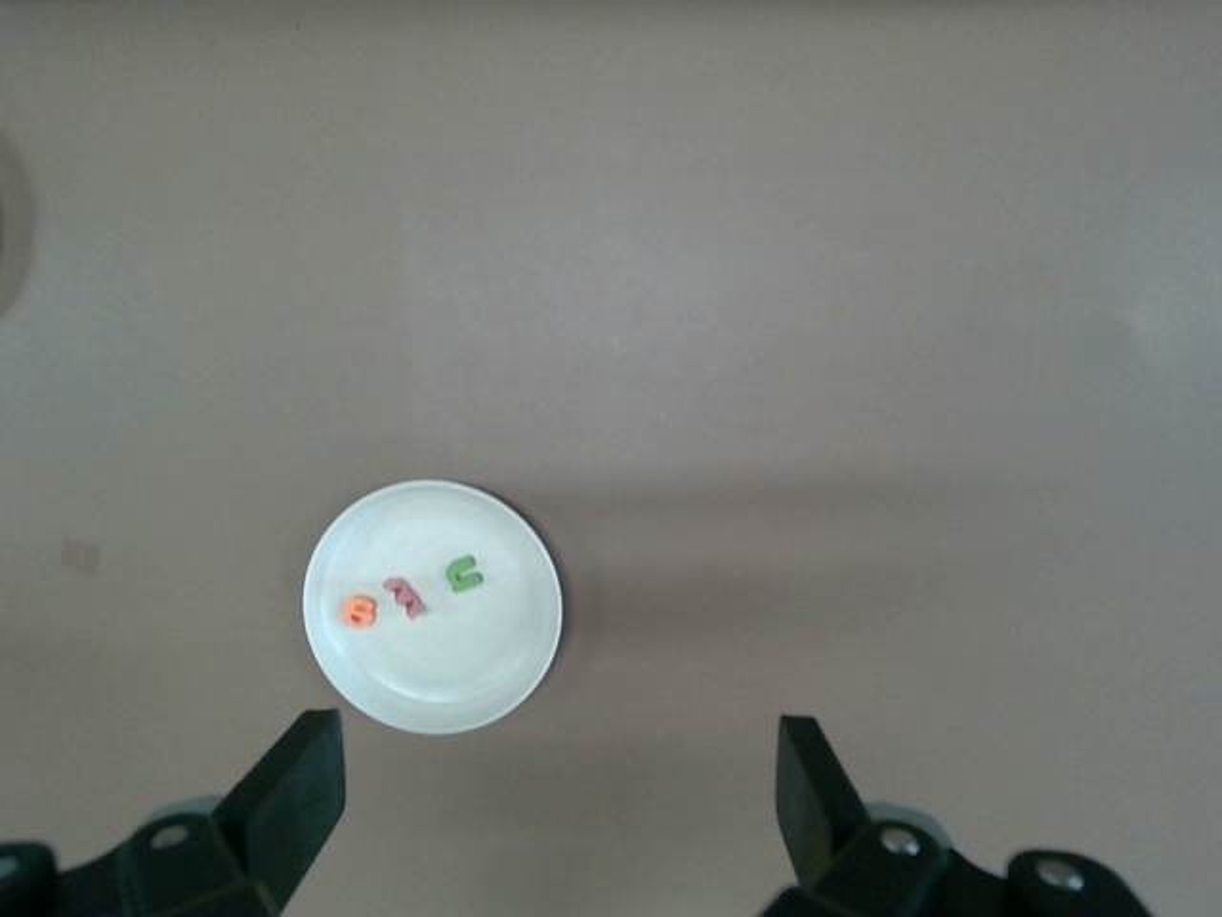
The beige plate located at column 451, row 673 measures 20 centimetres across.
